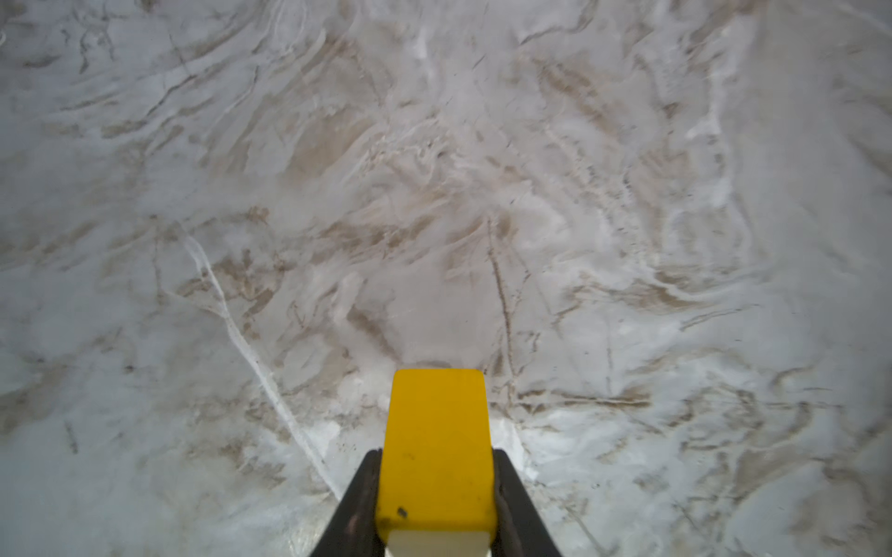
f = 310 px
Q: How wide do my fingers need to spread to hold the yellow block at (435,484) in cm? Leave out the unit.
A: 3.0
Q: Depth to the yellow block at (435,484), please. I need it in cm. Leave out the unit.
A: 8.0
